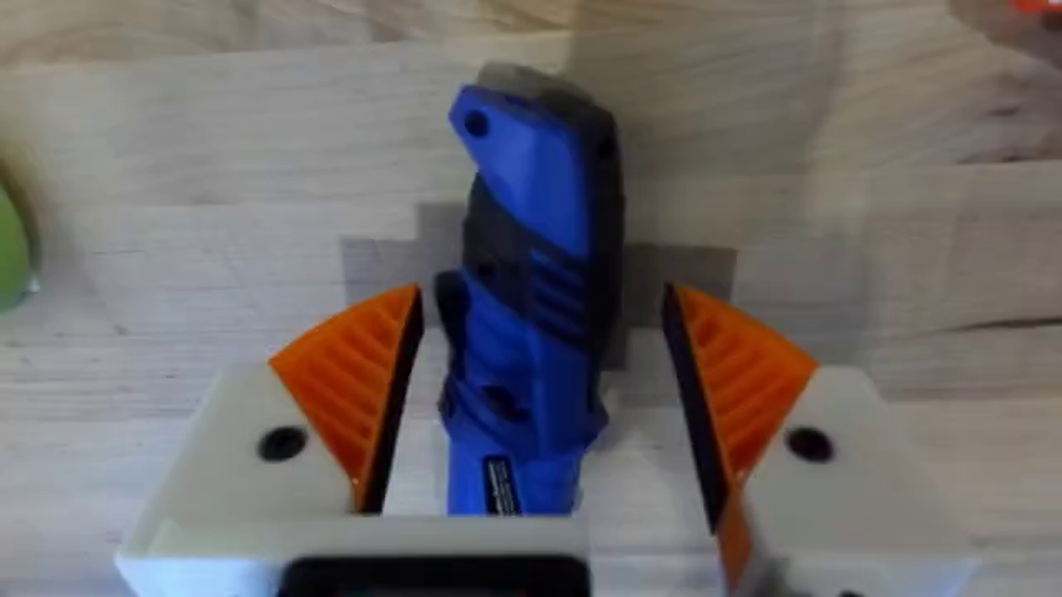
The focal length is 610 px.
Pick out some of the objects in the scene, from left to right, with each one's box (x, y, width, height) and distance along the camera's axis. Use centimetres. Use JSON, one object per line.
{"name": "green round object", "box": [0, 187, 32, 123], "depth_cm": 20.1}
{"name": "blue cordless screwdriver", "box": [435, 85, 191, 431], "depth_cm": 17.1}

